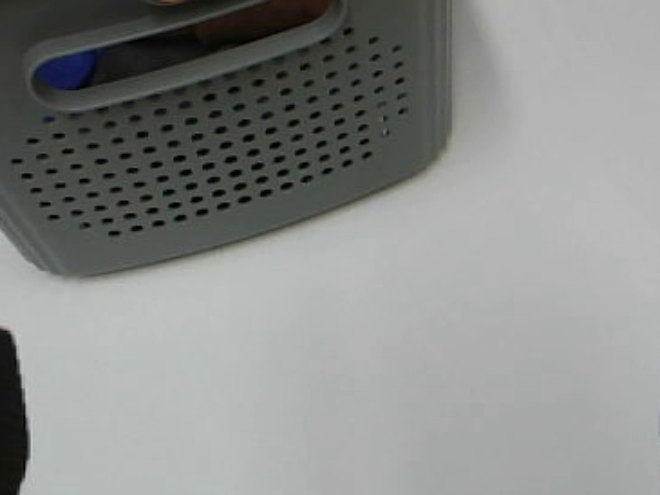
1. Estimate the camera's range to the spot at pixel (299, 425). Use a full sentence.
The spot at pixel (299, 425) is at a depth of 39.2 cm.
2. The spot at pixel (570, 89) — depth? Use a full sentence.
In camera coordinates, the spot at pixel (570, 89) has a depth of 47.9 cm.
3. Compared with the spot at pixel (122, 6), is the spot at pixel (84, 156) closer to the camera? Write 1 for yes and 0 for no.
0
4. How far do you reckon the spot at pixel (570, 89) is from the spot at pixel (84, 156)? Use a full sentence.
The real-world distance between the spot at pixel (570, 89) and the spot at pixel (84, 156) is approximately 26.3 cm.
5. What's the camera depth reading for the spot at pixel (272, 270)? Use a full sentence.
In camera coordinates, the spot at pixel (272, 270) has a depth of 43.8 cm.
